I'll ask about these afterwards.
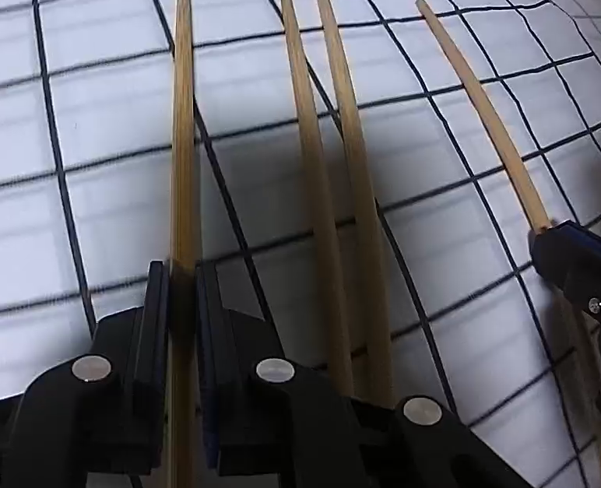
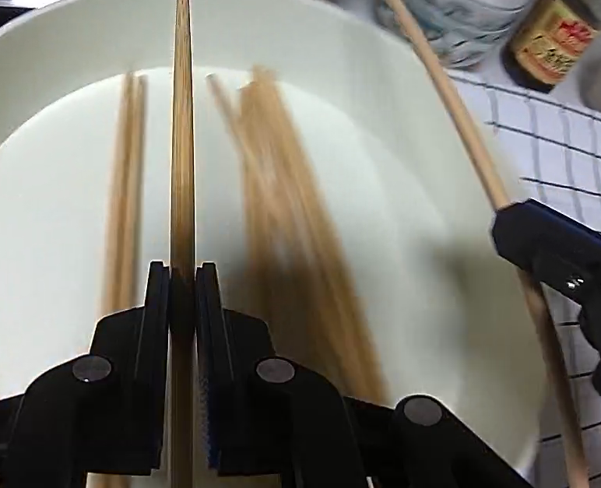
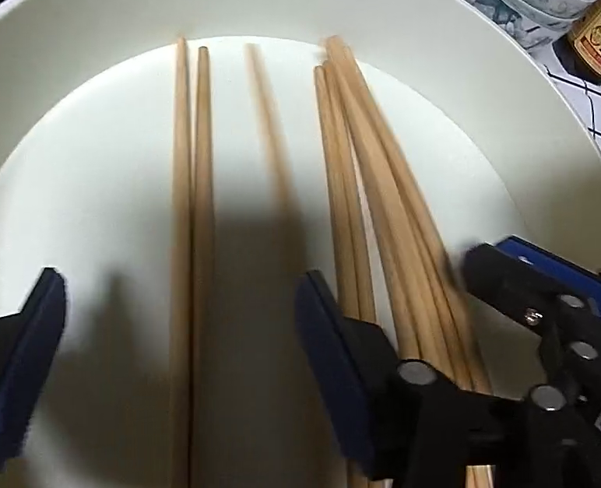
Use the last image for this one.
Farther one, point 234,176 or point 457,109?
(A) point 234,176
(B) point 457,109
(B)
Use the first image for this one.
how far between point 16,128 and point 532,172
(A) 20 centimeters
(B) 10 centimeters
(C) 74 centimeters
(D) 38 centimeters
(A)
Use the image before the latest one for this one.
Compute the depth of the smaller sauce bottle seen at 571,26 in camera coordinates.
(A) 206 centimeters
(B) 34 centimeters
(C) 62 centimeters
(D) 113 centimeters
(B)
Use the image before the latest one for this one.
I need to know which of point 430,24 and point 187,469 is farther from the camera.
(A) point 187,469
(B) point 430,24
(B)
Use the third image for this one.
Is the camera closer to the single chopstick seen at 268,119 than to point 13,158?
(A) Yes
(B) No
(B)
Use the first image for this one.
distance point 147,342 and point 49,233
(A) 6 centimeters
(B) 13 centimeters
(A)
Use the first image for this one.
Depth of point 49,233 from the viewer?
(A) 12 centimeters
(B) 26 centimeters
(A)
